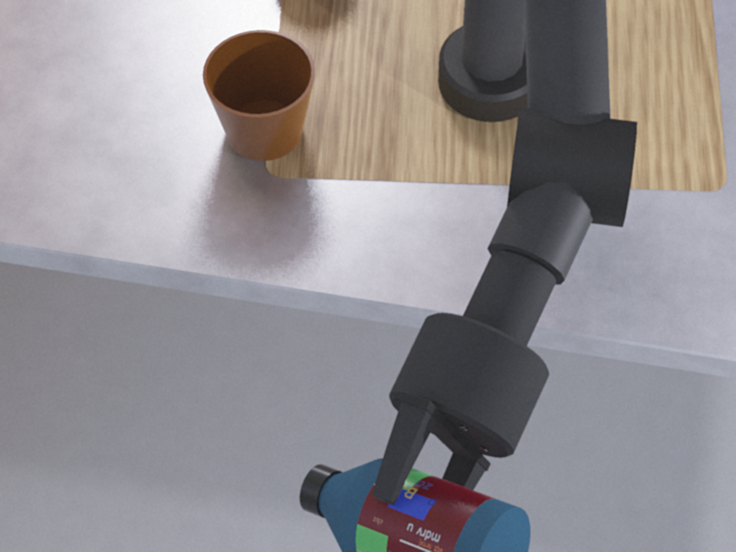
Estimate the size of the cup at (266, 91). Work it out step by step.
Physical size: about 10.4 cm
Opposite edges: (240, 32), (292, 150)
Size in the image = sqrt((292 - 240)^2 + (150 - 32)^2) = 129 px
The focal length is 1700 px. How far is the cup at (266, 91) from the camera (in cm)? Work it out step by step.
Depth = focal length * physical size / size in the image = 1700 * 10.4 / 129 = 137.1 cm
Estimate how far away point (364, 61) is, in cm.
144.8
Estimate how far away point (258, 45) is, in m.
1.378
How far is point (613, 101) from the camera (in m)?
1.423
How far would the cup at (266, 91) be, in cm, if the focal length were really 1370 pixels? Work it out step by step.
Depth = focal length * physical size / size in the image = 1370 * 10.4 / 129 = 110.4 cm
